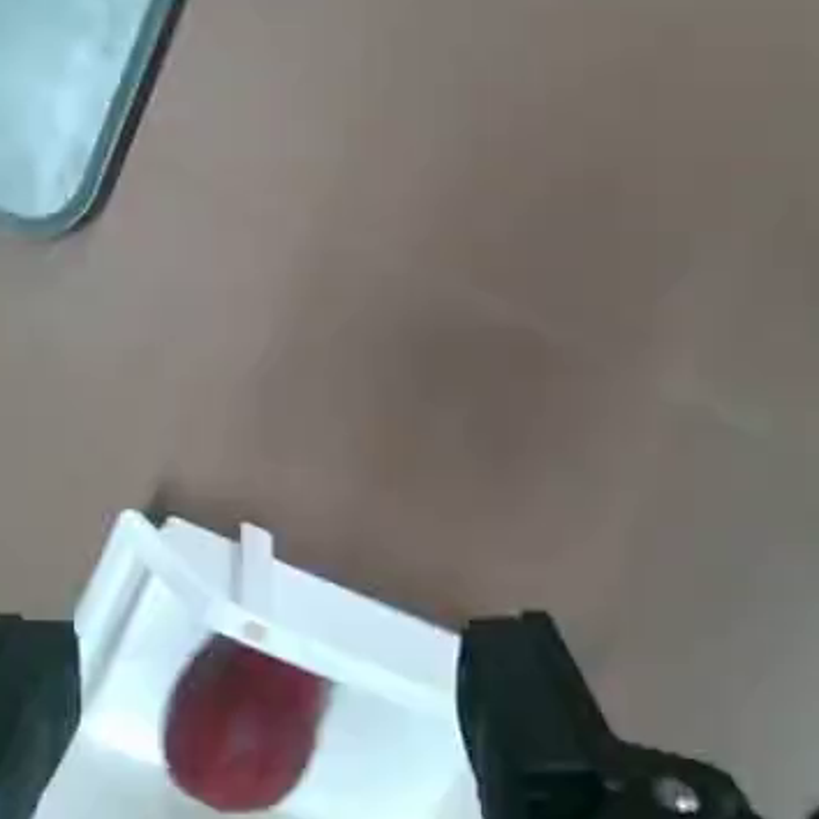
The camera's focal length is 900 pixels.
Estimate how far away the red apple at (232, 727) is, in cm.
42.0
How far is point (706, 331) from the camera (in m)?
0.46
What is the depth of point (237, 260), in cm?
43.3
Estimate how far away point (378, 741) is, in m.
0.48
